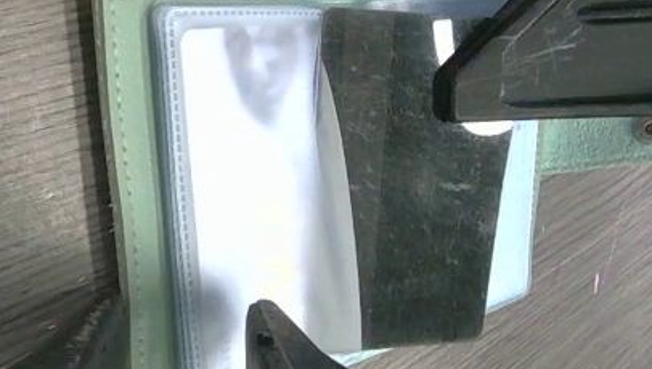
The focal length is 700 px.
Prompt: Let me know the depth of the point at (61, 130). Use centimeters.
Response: 13.3 cm

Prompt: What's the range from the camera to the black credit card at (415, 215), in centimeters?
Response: 18.7 cm

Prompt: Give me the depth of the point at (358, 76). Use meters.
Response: 0.177 m

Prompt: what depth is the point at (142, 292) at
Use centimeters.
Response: 14.4 cm

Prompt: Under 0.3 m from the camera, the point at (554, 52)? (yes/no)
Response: yes

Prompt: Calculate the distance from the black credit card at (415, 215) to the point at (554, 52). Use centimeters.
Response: 5.1 cm

